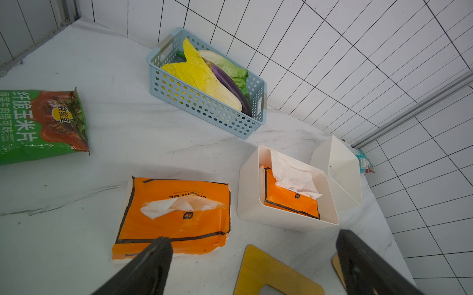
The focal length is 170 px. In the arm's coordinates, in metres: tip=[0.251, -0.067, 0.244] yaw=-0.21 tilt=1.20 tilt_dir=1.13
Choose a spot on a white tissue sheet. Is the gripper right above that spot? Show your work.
White tissue sheet: at (191, 202)
Going straight down, the gripper lands at: (166, 270)
Error right in the image ~ -0.002 m
Error up in the image ~ 0.071 m
Image right, in the arm's axes = (cos(yaw), sin(yaw)) = (cos(-0.21), sin(-0.21)) = (0.978, -0.208)
Image up, in the arm's axes = (-sin(yaw), cos(yaw)) = (0.208, 0.978)
Move = error right * image right + error up * image up = -0.002 * (0.978, -0.208) + 0.071 * (0.208, 0.978) = (0.013, 0.070) m
New position = tip + move = (0.251, -0.067) + (0.013, 0.070) = (0.264, 0.003) m
Length of the move = sqrt(0.013**2 + 0.070**2) = 0.071 m
Lined up (within 0.02 m)? 0.071 >= 0.02, so no
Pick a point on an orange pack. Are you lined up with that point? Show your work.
Orange pack: at (197, 230)
Going straight down, the gripper lands at: (166, 270)
Error right in the image ~ 0.016 m
Error up in the image ~ 0.039 m
Image right, in the arm's axes = (cos(yaw), sin(yaw)) = (cos(-0.21), sin(-0.21)) = (0.978, -0.208)
Image up, in the arm's axes = (-sin(yaw), cos(yaw)) = (0.208, 0.978)
Move = error right * image right + error up * image up = 0.016 * (0.978, -0.208) + 0.039 * (0.208, 0.978) = (0.024, 0.035) m
New position = tip + move = (0.251, -0.067) + (0.024, 0.035) = (0.275, -0.032) m
Length of the move = sqrt(0.024**2 + 0.035**2) = 0.042 m
Lined up (within 0.02 m)? 0.042 >= 0.02, so no
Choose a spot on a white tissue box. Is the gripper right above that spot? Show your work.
White tissue box: at (252, 210)
Going straight down, the gripper lands at: (166, 270)
Error right in the image ~ 0.117 m
Error up in the image ~ 0.088 m
Image right, in the arm's axes = (cos(yaw), sin(yaw)) = (cos(-0.21), sin(-0.21)) = (0.978, -0.208)
Image up, in the arm's axes = (-sin(yaw), cos(yaw)) = (0.208, 0.978)
Move = error right * image right + error up * image up = 0.117 * (0.978, -0.208) + 0.088 * (0.208, 0.978) = (0.133, 0.062) m
New position = tip + move = (0.251, -0.067) + (0.133, 0.062) = (0.384, -0.005) m
Length of the move = sqrt(0.133**2 + 0.062**2) = 0.147 m
Lined up (within 0.02 m)? 0.147 >= 0.02, so no
